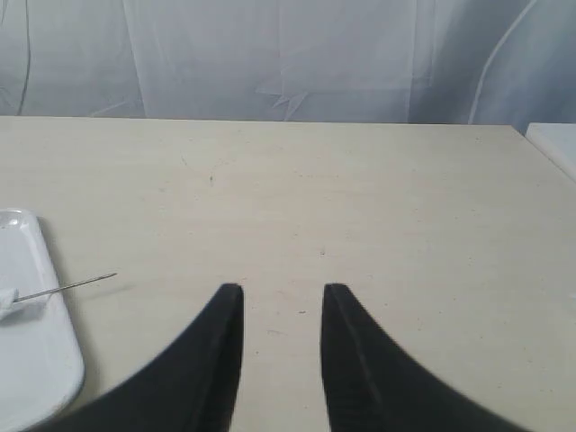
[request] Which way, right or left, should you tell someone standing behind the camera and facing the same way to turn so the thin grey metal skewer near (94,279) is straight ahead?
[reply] left
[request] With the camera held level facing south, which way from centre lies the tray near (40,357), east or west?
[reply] east
